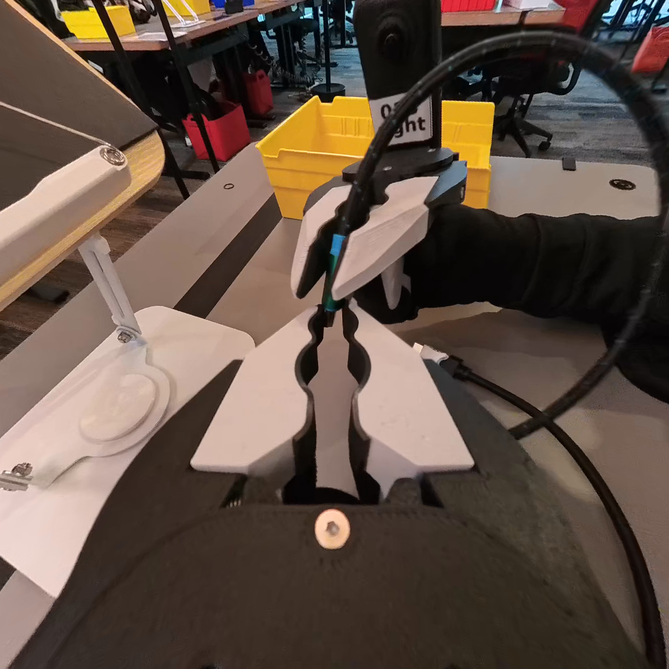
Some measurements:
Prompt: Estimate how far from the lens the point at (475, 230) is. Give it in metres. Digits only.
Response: 0.224

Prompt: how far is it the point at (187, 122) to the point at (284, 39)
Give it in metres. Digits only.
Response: 1.977

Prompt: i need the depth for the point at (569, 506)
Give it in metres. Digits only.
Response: 0.200

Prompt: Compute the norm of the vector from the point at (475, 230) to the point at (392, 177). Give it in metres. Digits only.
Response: 0.093

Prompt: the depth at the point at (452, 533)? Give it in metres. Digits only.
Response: 0.049

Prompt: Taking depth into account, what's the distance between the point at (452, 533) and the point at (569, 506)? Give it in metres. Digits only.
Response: 0.229

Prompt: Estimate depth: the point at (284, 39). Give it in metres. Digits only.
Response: 3.059

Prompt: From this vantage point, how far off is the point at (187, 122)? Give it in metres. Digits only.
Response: 2.084

